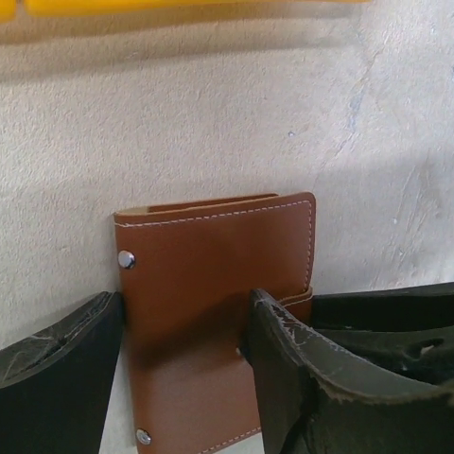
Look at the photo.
Along the approach direction, how far is the card holder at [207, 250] past the fingertips? (in cm) about 1.3 centimetres
